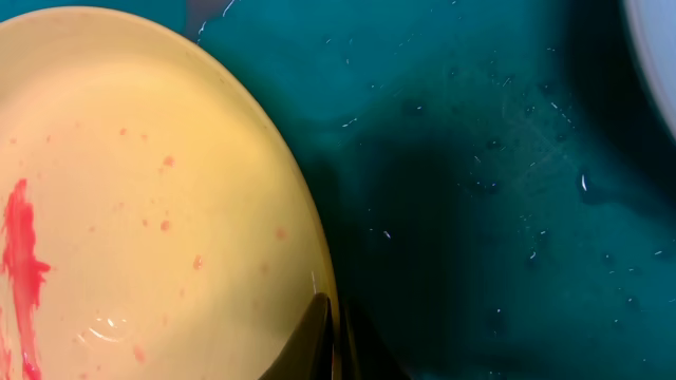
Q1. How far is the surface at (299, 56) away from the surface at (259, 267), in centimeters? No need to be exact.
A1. 7 centimeters

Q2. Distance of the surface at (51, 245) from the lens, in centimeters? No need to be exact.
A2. 13 centimeters

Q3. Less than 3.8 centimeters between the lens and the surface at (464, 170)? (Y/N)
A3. N

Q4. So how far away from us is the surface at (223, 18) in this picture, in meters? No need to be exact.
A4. 0.11 meters

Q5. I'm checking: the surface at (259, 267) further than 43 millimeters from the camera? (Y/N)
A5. Y

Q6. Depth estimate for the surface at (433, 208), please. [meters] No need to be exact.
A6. 0.10 meters

